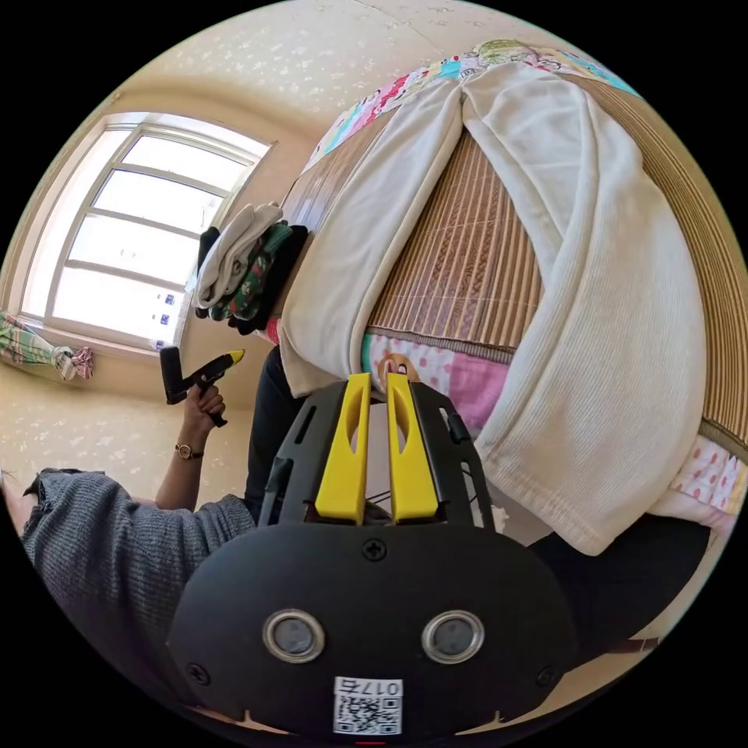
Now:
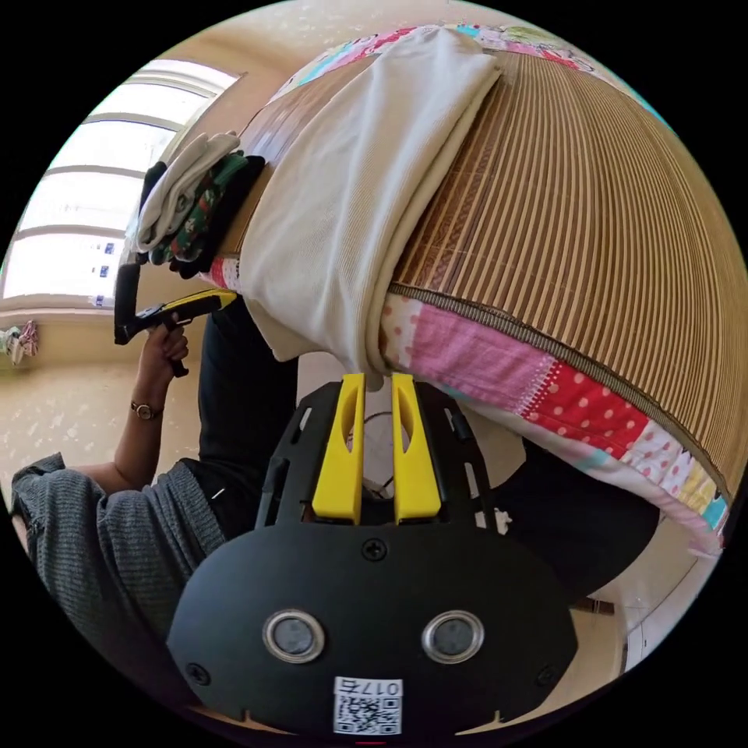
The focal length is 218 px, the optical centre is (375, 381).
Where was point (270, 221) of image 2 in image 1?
[316, 286]
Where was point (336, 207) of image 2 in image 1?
[371, 271]
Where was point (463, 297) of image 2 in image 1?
[490, 342]
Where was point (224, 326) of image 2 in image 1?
[279, 380]
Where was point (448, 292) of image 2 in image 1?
[476, 339]
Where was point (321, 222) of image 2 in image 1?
[360, 285]
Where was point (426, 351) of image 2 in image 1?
[461, 398]
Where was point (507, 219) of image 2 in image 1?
[523, 259]
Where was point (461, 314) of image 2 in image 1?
[490, 359]
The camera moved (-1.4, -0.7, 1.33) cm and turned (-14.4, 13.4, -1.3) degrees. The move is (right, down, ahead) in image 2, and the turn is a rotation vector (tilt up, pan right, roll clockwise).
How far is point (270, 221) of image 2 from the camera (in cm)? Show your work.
Match in image 1: (316, 286)
Lens distortion: too large to triangulate
Depth ≈ 30.1 cm
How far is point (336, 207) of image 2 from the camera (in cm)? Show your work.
Match in image 1: (371, 271)
Lens distortion: too large to triangulate
Depth ≈ 23.4 cm
